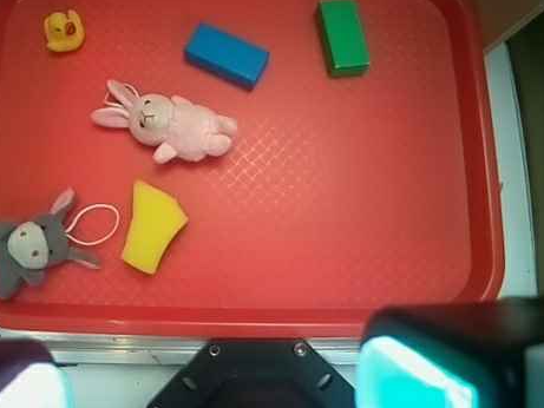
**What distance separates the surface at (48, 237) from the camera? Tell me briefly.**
I'd say 23.9 cm.

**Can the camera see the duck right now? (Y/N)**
Y

